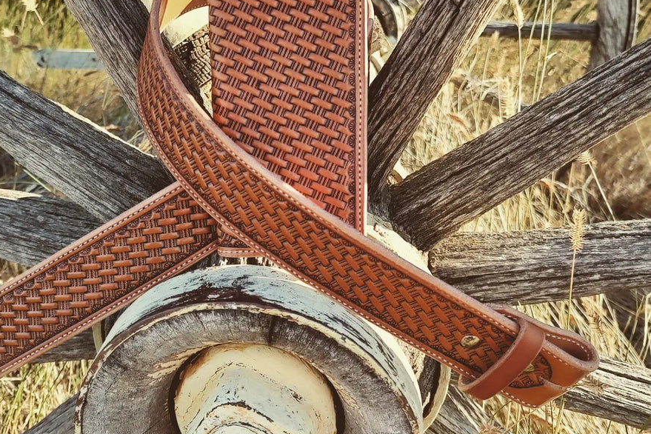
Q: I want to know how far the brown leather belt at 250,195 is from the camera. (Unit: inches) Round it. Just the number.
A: 25
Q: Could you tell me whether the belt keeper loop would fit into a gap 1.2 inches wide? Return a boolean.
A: True
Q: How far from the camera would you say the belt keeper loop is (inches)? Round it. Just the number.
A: 25
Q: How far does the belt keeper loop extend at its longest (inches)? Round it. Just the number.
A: 2
